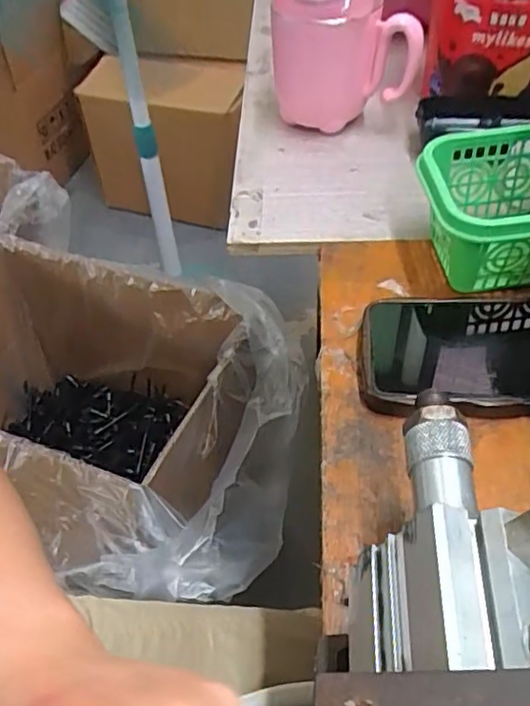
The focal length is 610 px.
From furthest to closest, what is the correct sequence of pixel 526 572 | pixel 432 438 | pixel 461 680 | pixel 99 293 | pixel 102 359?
pixel 102 359 → pixel 99 293 → pixel 432 438 → pixel 526 572 → pixel 461 680

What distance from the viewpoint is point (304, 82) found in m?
0.571

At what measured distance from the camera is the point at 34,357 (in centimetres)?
104.8

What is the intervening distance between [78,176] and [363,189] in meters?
1.546

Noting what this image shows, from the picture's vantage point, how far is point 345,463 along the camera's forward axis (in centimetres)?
30.6

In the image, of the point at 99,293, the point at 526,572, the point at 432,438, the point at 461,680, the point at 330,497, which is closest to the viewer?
the point at 461,680

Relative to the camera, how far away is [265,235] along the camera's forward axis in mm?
443

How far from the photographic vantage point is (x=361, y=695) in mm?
142

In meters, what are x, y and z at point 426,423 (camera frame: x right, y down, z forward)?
(0.060, 0.028, 0.229)

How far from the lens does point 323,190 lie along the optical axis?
1.565 ft

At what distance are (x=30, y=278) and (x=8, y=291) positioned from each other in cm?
6.5

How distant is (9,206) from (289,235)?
758mm

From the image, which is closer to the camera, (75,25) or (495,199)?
(495,199)

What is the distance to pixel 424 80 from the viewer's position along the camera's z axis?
21.76 inches

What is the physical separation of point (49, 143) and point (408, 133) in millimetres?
1526

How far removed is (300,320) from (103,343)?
0.567 meters

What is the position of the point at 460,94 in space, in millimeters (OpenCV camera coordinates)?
(145, -186, 507)

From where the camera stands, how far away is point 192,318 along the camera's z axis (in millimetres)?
829

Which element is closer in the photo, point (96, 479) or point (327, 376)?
point (327, 376)

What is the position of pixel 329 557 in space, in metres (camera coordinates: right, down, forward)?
(0.030, 0.095, 0.269)

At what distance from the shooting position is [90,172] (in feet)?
5.868

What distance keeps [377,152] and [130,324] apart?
0.503 meters

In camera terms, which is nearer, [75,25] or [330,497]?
[330,497]
